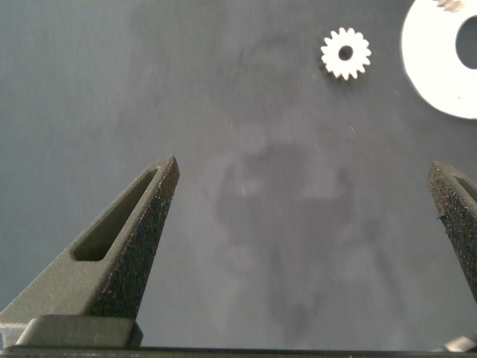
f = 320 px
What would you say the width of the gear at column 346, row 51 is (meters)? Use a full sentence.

Width-wise, the gear at column 346, row 51 comes in at 0.045 m.

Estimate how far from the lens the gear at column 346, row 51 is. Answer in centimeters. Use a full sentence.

In camera coordinates, the gear at column 346, row 51 has a depth of 30.4 cm.

